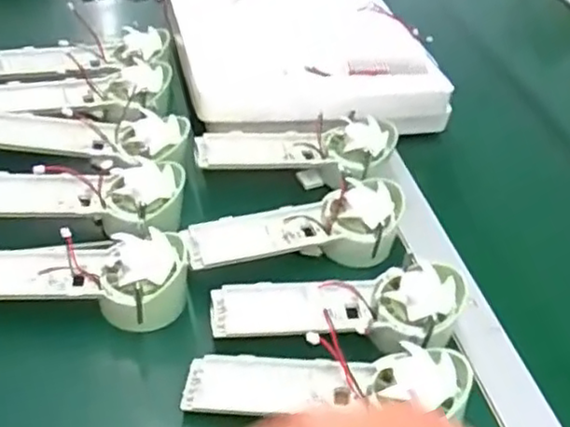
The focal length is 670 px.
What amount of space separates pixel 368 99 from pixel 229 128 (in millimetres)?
129

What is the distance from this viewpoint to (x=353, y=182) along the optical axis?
534mm

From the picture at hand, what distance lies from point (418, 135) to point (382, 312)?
268 millimetres

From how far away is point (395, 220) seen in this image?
1.712 ft

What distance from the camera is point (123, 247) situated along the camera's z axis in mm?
469

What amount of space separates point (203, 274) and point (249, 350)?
0.069m

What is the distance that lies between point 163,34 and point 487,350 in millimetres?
436

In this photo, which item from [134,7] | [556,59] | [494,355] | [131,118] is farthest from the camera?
[556,59]

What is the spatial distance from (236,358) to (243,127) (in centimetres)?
23.5

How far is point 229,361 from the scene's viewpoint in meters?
0.438

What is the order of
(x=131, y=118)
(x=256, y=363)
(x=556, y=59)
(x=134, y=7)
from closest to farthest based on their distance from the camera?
(x=256, y=363) → (x=131, y=118) → (x=134, y=7) → (x=556, y=59)

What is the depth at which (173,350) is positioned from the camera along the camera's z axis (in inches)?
18.31

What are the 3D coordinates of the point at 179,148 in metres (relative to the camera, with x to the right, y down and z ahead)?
(-0.089, -0.055, 0.567)

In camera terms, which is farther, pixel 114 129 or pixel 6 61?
pixel 6 61

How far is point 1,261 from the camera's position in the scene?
0.474 meters

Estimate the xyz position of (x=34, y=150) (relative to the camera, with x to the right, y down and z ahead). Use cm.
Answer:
(-21.3, -5.4, 57.3)

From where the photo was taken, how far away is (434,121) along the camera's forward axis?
65.6cm

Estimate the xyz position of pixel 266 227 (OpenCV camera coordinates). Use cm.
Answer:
(-1.5, 1.1, 52.4)

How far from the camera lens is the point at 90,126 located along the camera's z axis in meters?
0.592

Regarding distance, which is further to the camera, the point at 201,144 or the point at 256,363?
the point at 201,144

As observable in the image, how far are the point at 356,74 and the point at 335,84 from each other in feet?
0.098

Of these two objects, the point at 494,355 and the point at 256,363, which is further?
the point at 494,355

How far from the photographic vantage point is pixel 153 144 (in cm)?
56.2
